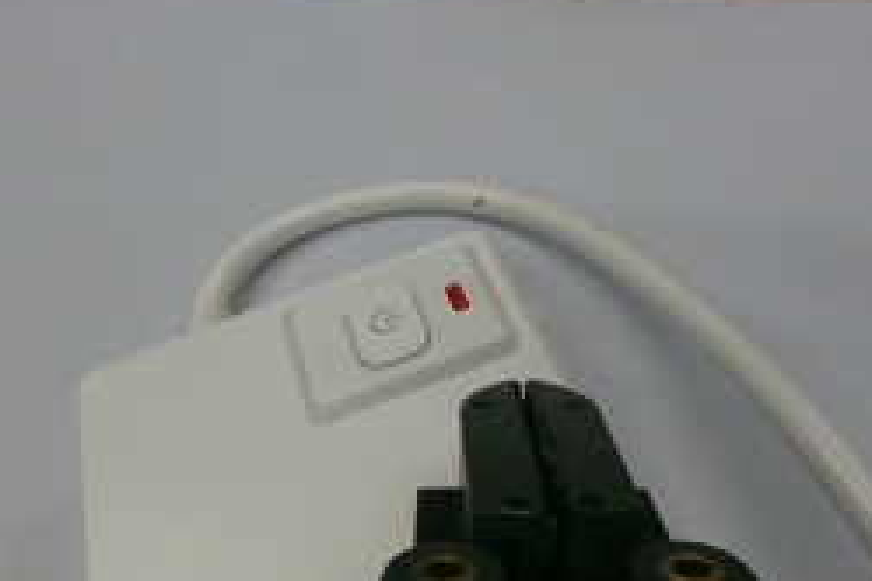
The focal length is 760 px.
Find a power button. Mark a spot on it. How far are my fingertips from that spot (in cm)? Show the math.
Where the fingertips would meet: at (517, 442), depth ~ 11.2 cm
Power button: at (383, 316), depth ~ 13.7 cm
Forward = object depth - fingertip depth = 13.7 - 11.2 = 2.5 cm
Right of the fingertips ~ -2.2 cm
Down from the fingertips ~ -2.1 cm
Distance = sqrt(forward**2 + right**2 + down**2) = sqrt(2.5**2 + (-2.2)**2 + (-2.1)**2) = 3.9 cm
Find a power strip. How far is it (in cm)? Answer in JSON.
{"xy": [271, 428], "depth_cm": 13.1}
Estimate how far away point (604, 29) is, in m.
0.220
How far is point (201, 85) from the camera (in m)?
0.239
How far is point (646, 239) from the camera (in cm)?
17.4
